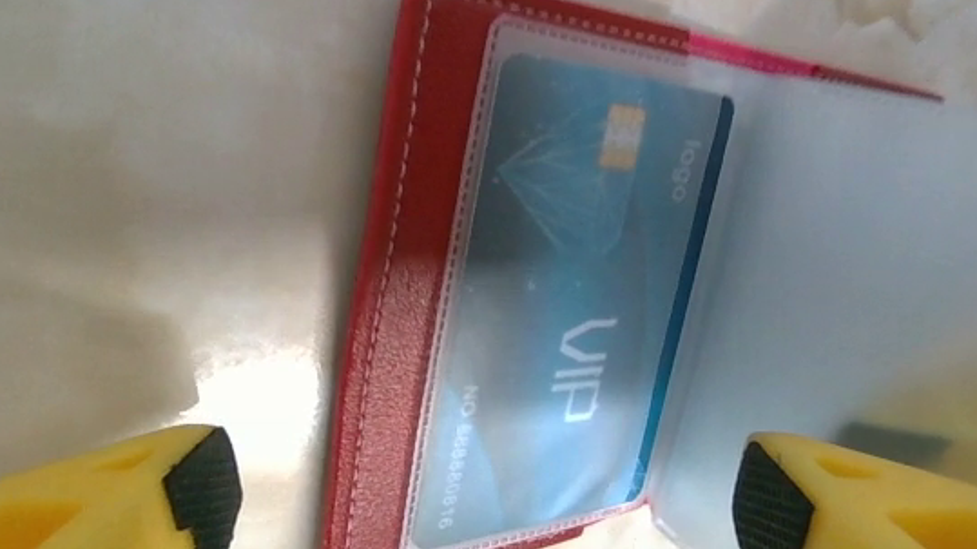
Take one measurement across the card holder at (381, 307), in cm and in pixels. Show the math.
Physical size ≈ 9.8 cm
Edges: (356, 282), (946, 381)
Size in the image = √((946 - 356)² + (381 - 282)²) = 598 px
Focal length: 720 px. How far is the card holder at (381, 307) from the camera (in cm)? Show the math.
Depth = focal length × physical size / size in the image = 720 × 9.8 / 598 = 11.8 cm
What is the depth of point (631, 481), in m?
0.149
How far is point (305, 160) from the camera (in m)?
0.103
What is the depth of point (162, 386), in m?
0.100
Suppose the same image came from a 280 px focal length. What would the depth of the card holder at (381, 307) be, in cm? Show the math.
Depth = focal length × physical size / size in the image = 280 × 9.8 / 598 = 4.6 cm
